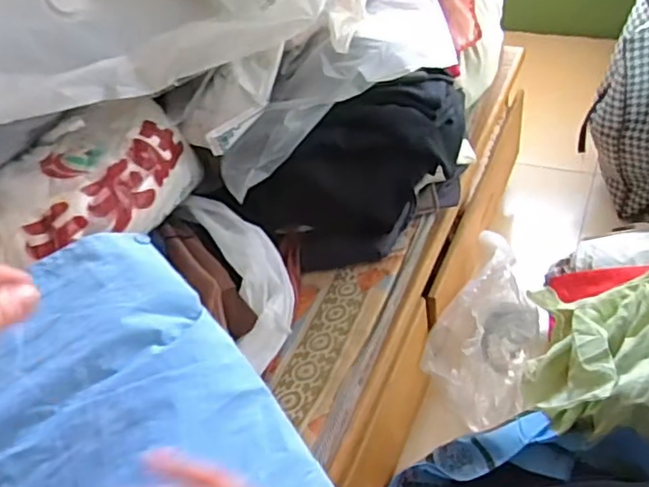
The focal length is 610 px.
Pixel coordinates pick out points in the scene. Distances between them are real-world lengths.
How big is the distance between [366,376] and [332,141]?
351mm

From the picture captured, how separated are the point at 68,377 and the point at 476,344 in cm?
72.2

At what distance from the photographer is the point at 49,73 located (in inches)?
27.39

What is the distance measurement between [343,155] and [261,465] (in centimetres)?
57.2

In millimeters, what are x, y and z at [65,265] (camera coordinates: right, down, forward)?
(-205, 18, 517)

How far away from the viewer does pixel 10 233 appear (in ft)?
2.24

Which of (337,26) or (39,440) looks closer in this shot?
(39,440)

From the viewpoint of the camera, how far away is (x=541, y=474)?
1050 millimetres

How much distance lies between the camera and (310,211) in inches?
38.64

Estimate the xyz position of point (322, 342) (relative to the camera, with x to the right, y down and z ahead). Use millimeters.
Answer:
(-1, 139, 858)

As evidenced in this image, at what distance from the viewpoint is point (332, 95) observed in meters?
0.84

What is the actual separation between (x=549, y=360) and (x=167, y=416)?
0.90m

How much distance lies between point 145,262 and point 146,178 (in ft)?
0.87

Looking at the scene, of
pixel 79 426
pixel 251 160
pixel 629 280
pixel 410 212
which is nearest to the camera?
pixel 79 426

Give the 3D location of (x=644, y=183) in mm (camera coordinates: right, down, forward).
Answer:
(790, -148, 1417)

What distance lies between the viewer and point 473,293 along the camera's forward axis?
43.26 inches

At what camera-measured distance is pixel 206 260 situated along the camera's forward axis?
80.3 cm

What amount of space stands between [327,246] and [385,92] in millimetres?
262

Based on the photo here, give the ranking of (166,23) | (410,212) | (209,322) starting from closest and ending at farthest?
1. (209,322)
2. (166,23)
3. (410,212)

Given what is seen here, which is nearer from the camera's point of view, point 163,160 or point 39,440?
point 39,440

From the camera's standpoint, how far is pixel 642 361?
3.245 feet

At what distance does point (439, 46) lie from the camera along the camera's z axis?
793 mm
